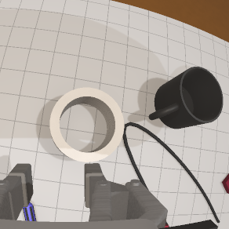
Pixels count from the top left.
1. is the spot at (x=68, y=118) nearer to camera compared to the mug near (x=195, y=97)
Yes.
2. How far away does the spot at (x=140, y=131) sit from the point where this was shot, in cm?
35.1 centimetres.
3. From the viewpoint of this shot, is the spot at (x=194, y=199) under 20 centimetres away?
No.
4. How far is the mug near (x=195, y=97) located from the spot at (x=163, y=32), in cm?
14.2 centimetres.
